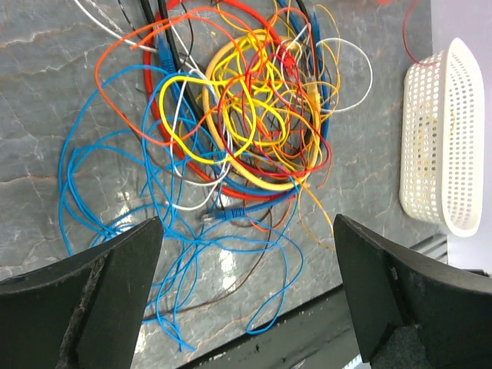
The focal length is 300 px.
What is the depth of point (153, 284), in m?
0.259
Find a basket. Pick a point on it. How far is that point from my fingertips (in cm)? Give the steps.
Where the fingertips would meet: at (246, 223), depth ≈ 14.9 cm
Basket: at (441, 184), depth ≈ 48.9 cm
Ahead = object depth - fingertip depth = 48.9 - 14.9 = 34.0 cm
Right of the fingertips ≈ 31.5 cm
Down from the fingertips ≈ -2.1 cm
Distance = sqrt(ahead^2 + right^2 + down^2) = sqrt(34.0^2 + 31.5^2 + (-2.1)^2) = 46.4 cm
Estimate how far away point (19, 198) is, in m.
0.199
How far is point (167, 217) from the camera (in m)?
0.267
